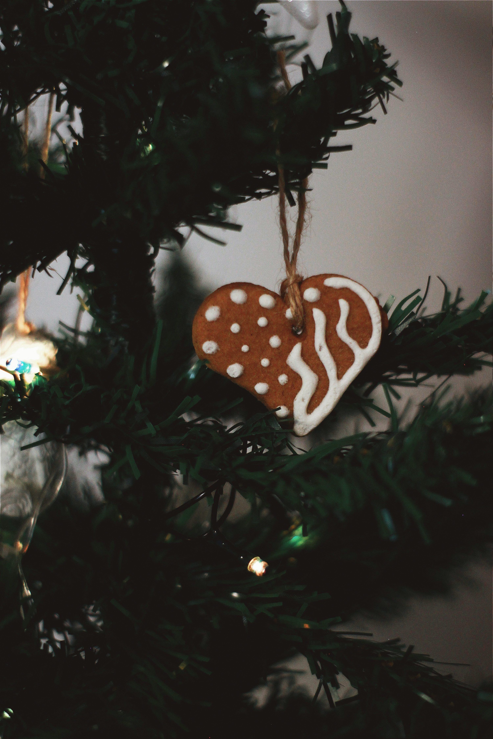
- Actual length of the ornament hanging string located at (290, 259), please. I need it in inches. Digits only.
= 4.0
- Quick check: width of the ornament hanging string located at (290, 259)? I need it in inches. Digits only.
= 0.3
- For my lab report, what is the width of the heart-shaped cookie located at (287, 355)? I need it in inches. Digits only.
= 2.6
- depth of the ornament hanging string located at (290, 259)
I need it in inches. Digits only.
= 9.0
